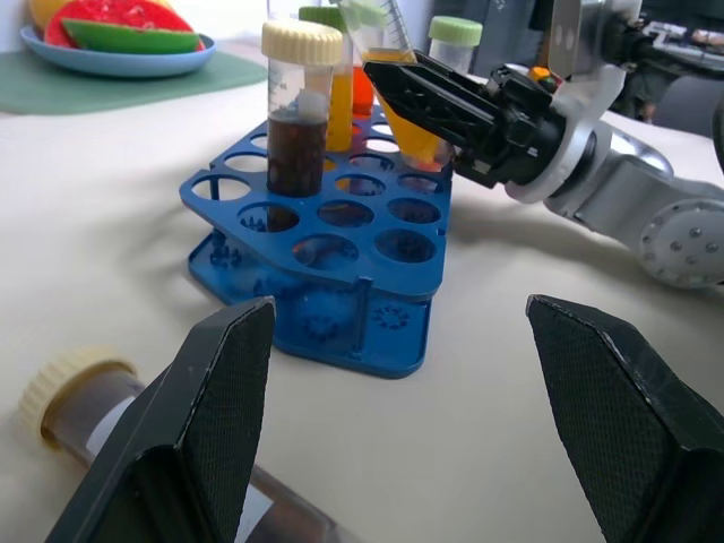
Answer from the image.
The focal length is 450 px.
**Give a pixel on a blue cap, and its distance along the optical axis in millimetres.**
no blue cap visible

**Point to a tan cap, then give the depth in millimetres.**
<52, 387>, 147 millimetres

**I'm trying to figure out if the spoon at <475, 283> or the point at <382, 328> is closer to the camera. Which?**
spoon not visible

